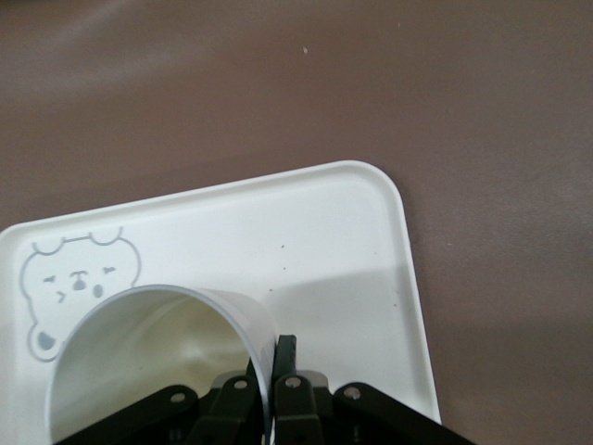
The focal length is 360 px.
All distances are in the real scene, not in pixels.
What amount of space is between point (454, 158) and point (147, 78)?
232mm

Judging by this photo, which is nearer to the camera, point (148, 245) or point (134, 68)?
point (148, 245)

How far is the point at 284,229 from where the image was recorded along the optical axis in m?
0.237

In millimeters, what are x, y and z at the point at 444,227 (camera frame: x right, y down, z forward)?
(90, 2, 220)

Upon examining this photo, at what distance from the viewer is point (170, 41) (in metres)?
0.274

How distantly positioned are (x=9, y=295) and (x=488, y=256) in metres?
0.343

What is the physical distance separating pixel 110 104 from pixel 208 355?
20.9 centimetres

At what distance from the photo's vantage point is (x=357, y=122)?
238 mm

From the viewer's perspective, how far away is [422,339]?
8.15 inches

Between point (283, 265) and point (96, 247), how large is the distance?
14.3 cm

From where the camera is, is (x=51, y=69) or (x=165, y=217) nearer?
(x=165, y=217)

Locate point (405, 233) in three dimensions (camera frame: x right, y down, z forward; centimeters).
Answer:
(6.4, 0.5, 21.4)

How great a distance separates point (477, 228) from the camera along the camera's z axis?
0.216 meters

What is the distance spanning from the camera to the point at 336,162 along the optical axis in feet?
0.741

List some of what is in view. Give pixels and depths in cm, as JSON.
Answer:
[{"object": "tray", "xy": [324, 241], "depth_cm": 23.1}]

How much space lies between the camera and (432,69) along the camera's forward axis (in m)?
0.233

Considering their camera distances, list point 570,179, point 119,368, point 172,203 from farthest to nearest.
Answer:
point 172,203, point 570,179, point 119,368

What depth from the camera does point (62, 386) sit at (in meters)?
0.128
